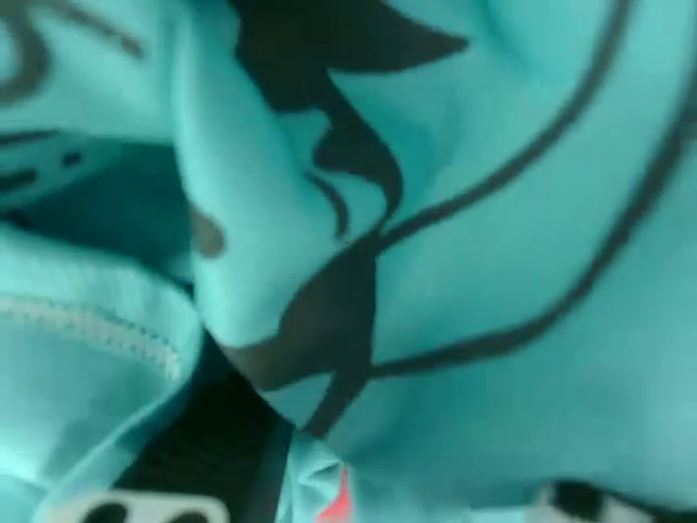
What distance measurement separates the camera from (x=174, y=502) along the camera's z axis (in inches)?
2.85

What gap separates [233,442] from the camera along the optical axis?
0.296ft
